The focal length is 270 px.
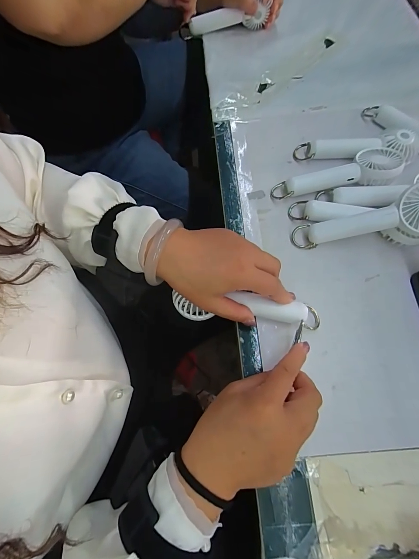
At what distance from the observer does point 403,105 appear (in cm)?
42.9

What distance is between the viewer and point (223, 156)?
39.5 cm

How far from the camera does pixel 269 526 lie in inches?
9.46

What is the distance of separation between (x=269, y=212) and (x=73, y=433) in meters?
0.316

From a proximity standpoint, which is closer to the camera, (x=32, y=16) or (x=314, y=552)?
(x=314, y=552)

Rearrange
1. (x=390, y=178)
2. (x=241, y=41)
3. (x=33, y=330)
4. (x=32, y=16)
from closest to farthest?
(x=33, y=330) → (x=32, y=16) → (x=390, y=178) → (x=241, y=41)

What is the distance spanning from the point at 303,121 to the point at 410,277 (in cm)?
27.8

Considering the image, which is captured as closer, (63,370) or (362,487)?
(63,370)

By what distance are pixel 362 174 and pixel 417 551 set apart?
1.268 feet

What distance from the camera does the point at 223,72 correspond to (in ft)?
1.503

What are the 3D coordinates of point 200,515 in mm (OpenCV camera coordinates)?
(-6, 179, 203)

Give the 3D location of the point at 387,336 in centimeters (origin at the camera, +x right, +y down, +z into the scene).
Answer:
(20.0, 6.4, 30.0)

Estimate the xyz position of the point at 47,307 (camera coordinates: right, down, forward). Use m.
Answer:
(-0.117, 0.020, 0.193)

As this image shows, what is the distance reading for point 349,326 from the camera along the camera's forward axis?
30.5 cm

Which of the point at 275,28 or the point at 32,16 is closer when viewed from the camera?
the point at 32,16

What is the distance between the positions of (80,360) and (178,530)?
0.147 metres

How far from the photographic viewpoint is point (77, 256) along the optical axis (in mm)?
297

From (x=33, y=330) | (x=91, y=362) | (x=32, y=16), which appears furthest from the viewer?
(x=32, y=16)

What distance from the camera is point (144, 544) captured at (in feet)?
0.648

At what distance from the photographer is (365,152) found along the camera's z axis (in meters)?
0.360

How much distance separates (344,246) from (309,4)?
0.541 meters

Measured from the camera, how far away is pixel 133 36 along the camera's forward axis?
644 millimetres

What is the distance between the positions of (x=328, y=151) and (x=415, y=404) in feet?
1.074
